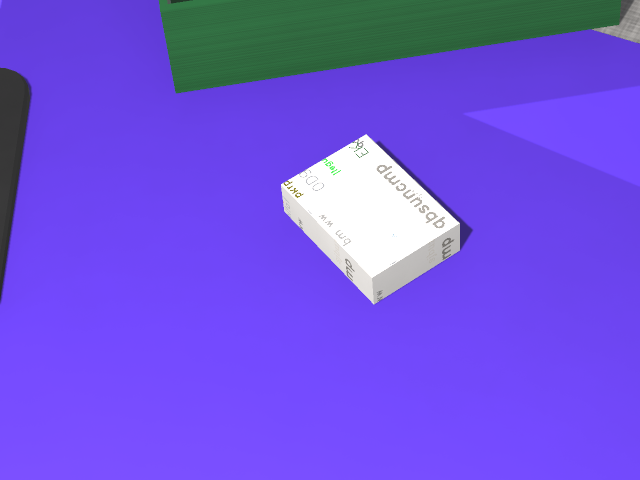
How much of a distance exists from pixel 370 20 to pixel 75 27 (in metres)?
0.214

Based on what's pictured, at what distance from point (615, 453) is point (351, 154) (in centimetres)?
25.1

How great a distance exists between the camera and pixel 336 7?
113.9 cm

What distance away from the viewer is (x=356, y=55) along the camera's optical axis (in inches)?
46.25

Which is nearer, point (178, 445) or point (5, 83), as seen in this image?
point (178, 445)

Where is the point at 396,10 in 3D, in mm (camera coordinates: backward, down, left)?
(-1149, -148, -49)

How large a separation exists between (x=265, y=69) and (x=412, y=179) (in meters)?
0.151

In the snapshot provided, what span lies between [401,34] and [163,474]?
0.348 meters

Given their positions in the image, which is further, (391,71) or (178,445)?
(391,71)

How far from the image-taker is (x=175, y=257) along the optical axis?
1.089 metres

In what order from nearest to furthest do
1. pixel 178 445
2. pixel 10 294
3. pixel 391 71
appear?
pixel 178 445 < pixel 10 294 < pixel 391 71

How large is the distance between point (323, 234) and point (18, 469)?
22.7 centimetres

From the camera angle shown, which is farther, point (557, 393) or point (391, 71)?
point (391, 71)

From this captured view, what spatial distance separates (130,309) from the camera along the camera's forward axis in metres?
1.067

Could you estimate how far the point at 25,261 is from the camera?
1096mm

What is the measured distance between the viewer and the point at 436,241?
105.4 cm

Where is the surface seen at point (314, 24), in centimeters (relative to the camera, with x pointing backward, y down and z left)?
(-114.8, -13.9, 0.4)

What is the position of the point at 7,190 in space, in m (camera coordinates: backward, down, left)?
(-1.120, -0.031, 0.197)

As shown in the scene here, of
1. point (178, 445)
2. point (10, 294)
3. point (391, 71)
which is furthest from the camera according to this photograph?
point (391, 71)

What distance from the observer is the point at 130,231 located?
110.5 centimetres

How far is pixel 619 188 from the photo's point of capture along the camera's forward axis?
3.609ft

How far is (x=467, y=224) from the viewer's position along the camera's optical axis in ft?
3.577

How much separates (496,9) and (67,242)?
0.317m
